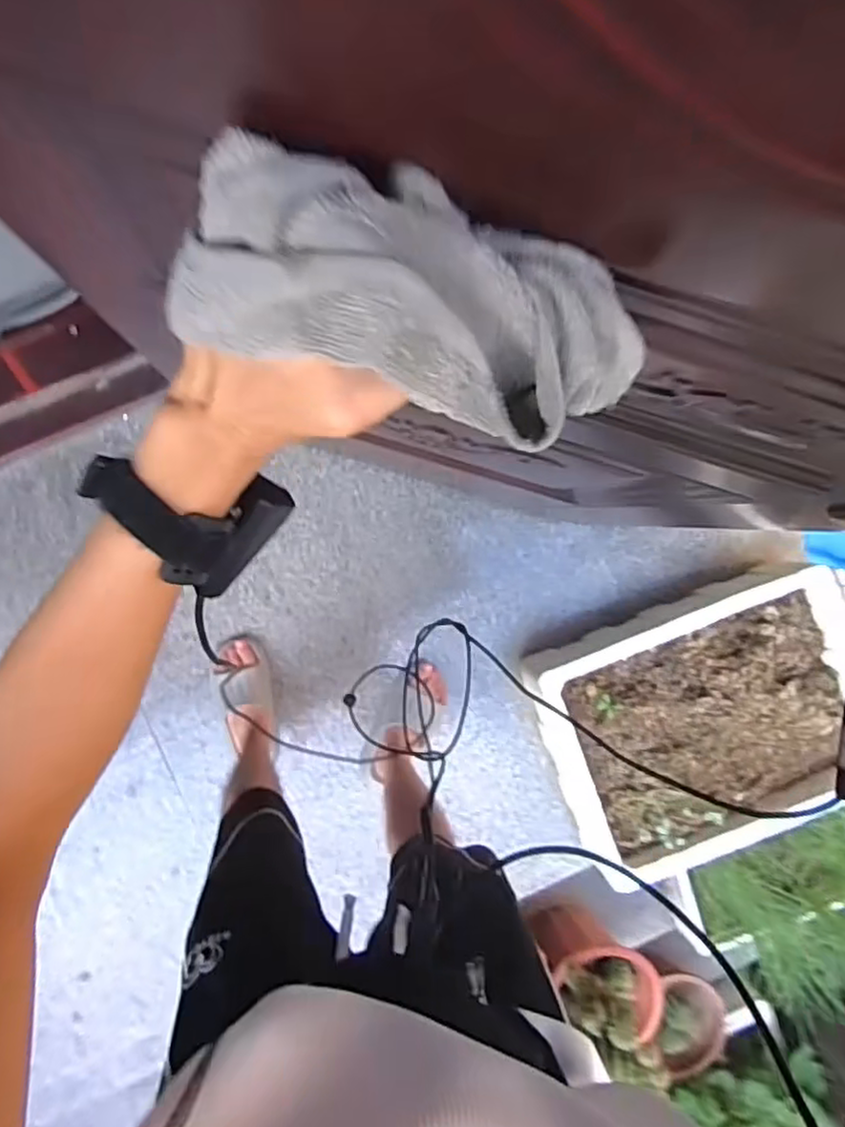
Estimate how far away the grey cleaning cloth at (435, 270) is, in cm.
23.5
